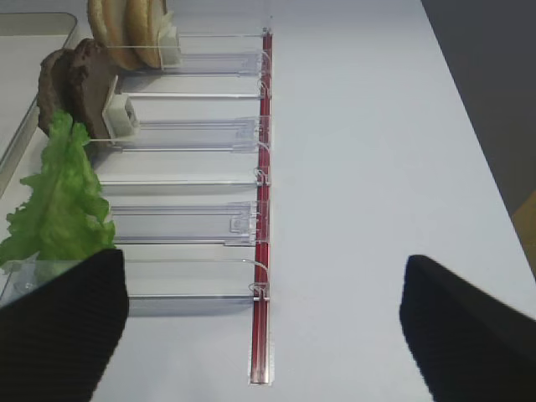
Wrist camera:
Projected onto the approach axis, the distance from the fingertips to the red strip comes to 113 mm.
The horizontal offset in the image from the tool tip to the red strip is 6 mm to the left.
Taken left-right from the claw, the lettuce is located 140 mm to the left.
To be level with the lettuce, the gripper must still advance 147 mm.
